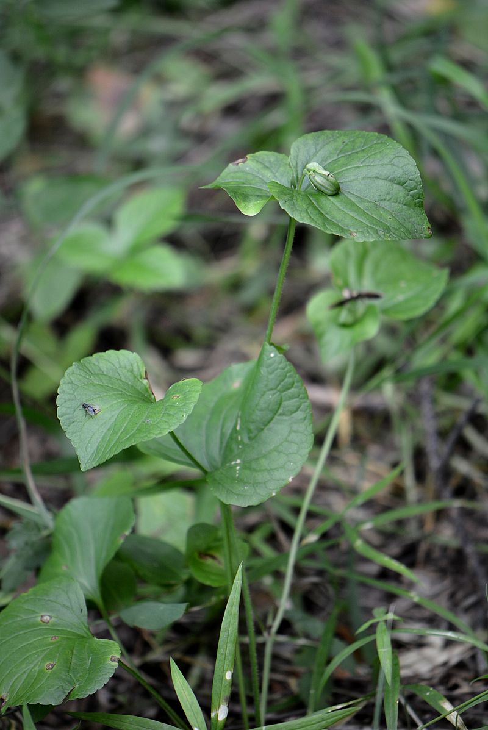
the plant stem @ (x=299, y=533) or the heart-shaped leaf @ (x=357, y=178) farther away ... The plant stem.
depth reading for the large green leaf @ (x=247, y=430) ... 259 mm.
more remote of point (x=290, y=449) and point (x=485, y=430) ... Point (x=485, y=430).
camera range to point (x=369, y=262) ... 327 mm.
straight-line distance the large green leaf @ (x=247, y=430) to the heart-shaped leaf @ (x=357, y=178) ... 78 mm.
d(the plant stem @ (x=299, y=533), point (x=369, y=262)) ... 103 mm.
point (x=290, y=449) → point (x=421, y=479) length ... 138 mm.
